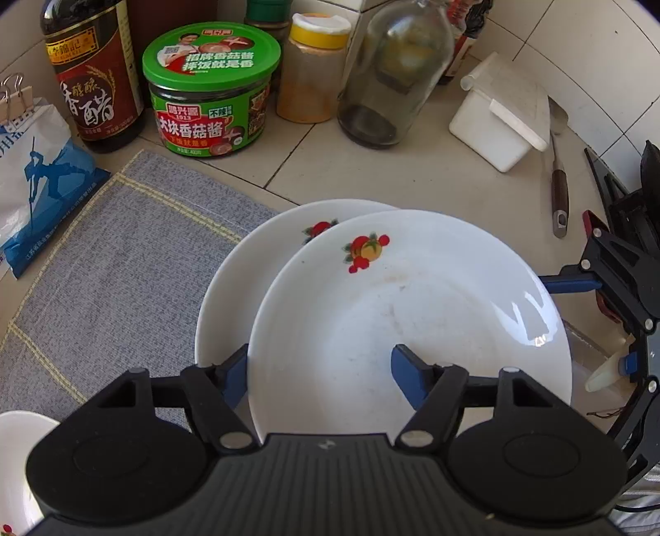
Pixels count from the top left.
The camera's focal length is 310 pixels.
Question: Work out which of the surface at x=379, y=410 and the surface at x=408, y=269 is closer to the camera.
Answer: Measured from the camera, the closer of the surface at x=379, y=410 and the surface at x=408, y=269 is the surface at x=379, y=410.

Question: Estimate the distance between the camera and the surface at x=341, y=302.
Answer: In this image, the depth of the surface at x=341, y=302 is roughly 161 mm.

Question: how far away is the surface at x=366, y=224 from the camera in this shot
Answer: From where the picture was taken, the surface at x=366, y=224 is about 161 mm away.

Question: Could you work out the distance between the surface at x=341, y=302 and the surface at x=366, y=224?
Answer: Taking depth into account, the surface at x=341, y=302 and the surface at x=366, y=224 are 43 mm apart.

Question: Which of the surface at x=507, y=172 and the surface at x=338, y=29 is at the front, depth-wise?
Answer: Of the surface at x=507, y=172 and the surface at x=338, y=29, the one in front from the camera's view is the surface at x=338, y=29.

